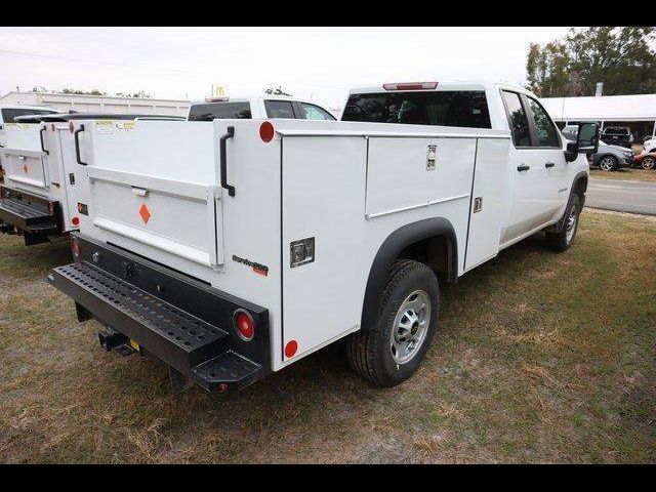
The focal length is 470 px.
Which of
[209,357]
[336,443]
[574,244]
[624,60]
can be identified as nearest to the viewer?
[209,357]

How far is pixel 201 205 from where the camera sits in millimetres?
2373

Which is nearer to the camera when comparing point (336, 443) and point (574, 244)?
point (336, 443)

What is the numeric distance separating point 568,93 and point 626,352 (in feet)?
211

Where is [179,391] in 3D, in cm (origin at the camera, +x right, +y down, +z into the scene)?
(-80, 78, 252)

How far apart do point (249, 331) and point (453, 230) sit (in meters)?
1.85

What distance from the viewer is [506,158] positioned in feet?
13.3

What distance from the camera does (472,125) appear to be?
424cm

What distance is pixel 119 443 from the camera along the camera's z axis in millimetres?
2650

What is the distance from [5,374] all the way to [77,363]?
0.46 m

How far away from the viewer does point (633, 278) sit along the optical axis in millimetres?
5418

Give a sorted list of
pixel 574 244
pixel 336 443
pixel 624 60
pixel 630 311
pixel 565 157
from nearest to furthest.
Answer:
pixel 336 443, pixel 630 311, pixel 565 157, pixel 574 244, pixel 624 60

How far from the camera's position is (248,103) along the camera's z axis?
7.38 m

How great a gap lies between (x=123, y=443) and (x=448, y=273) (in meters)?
2.45

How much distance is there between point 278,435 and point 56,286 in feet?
6.00

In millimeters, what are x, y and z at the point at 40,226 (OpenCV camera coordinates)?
(-3091, -215, 5000)

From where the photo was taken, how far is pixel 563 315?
443 centimetres

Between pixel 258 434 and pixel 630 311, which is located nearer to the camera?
pixel 258 434

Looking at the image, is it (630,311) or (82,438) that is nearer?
(82,438)

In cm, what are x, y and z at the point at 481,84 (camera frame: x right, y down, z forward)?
(136, -143, 412)

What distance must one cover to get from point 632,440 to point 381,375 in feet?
4.95

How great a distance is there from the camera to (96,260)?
3205 millimetres

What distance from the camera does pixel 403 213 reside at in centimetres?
286
